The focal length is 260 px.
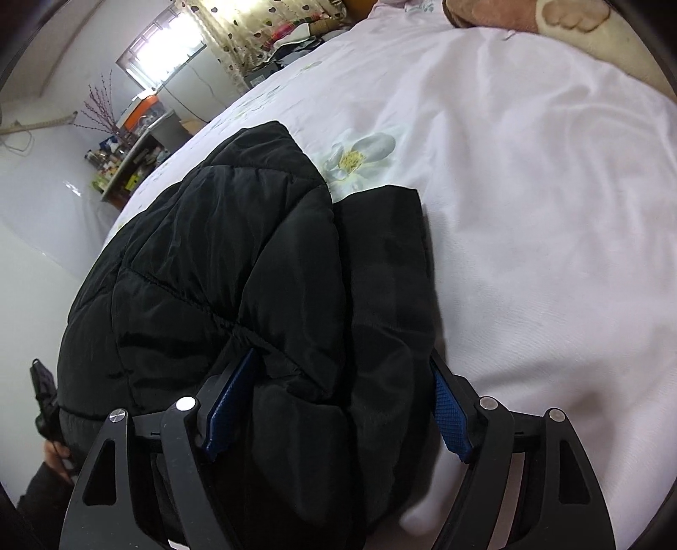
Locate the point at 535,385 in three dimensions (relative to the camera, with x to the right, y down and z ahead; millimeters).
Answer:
(78, 40, 75)

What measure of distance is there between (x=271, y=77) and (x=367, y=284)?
3.476 feet

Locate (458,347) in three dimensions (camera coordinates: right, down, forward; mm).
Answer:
(50, 26, 97)

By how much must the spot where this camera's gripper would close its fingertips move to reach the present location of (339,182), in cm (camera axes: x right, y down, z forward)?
(0.2, -11.8, 6.7)

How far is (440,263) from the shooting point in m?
0.121

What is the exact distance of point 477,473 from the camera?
0.042 metres

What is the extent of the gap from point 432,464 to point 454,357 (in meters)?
0.046

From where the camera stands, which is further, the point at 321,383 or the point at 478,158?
the point at 478,158

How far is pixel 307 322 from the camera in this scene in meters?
0.090

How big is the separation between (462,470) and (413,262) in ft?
0.294

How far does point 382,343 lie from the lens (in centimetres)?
8.9

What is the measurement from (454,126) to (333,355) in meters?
0.180

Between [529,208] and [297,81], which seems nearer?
[529,208]

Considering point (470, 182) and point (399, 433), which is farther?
point (470, 182)

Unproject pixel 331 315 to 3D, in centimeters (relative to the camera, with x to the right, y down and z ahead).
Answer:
(-0.2, 1.1, 9.3)

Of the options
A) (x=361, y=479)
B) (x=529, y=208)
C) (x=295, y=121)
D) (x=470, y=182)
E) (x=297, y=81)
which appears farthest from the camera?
(x=297, y=81)

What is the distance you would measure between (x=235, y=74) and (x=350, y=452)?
1.919 m

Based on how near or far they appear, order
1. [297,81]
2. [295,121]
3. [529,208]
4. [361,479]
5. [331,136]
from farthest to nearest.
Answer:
[297,81] → [295,121] → [331,136] → [529,208] → [361,479]

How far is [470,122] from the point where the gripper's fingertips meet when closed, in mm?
191

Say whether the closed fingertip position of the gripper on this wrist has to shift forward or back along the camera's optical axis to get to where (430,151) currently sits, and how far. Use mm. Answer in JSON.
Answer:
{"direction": "forward", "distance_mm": 27}

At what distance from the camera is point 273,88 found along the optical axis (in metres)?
0.559

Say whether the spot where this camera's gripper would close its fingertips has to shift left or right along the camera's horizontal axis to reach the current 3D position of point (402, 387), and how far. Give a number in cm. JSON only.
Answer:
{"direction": "right", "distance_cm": 2.1}

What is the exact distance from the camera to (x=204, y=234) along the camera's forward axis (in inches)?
4.54

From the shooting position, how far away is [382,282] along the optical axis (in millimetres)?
101

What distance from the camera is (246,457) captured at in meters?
0.073

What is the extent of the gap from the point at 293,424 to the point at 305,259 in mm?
59

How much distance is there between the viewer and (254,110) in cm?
49.8
